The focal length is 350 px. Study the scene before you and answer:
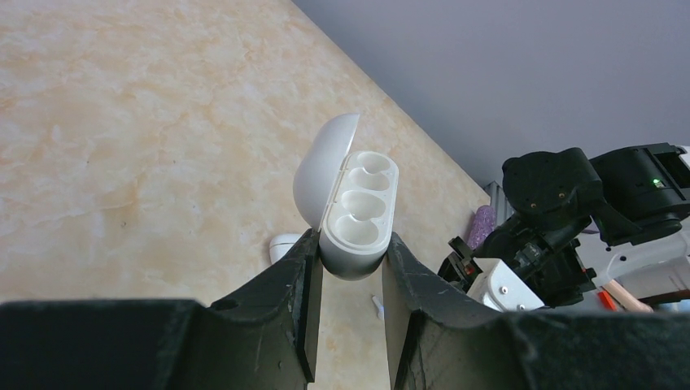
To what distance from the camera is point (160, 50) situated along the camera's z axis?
0.434m

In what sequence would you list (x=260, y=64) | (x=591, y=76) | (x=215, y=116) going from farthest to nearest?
1. (x=591, y=76)
2. (x=260, y=64)
3. (x=215, y=116)

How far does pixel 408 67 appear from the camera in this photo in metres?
0.758

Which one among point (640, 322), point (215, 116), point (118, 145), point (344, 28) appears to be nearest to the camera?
point (640, 322)

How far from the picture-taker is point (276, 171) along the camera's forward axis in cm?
44.8

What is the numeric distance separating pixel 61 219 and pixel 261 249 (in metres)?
0.174

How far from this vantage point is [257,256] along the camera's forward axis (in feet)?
1.222

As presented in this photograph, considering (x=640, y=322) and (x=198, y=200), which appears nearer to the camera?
(x=640, y=322)

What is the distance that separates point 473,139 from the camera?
80.1cm

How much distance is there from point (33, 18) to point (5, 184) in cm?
19.9

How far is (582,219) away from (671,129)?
526 millimetres

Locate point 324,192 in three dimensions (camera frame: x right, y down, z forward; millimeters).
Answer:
(-10, -1, 132)

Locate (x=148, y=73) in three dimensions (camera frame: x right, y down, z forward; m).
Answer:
(-0.235, -0.142, 0.406)

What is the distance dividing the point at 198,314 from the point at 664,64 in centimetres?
83.3

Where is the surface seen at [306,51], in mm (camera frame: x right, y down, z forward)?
(-80, -260, 634)

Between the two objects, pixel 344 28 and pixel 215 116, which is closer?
pixel 215 116

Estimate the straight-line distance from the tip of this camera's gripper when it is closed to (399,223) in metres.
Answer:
0.405

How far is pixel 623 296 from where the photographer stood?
89.6 cm

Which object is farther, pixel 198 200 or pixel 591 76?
pixel 591 76

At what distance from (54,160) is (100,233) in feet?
0.254

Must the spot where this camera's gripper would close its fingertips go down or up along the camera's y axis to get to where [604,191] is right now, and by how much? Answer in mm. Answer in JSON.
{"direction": "up", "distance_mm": 23}

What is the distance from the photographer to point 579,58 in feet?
2.106

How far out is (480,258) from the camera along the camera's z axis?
1.076 feet

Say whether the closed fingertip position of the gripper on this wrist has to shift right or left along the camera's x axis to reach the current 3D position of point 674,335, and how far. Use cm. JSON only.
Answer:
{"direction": "right", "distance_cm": 3.0}

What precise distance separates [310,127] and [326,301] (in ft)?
0.863

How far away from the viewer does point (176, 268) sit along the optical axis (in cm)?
31.7

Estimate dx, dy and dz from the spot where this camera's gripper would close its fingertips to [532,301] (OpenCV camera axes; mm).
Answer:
(149, 68, 136)
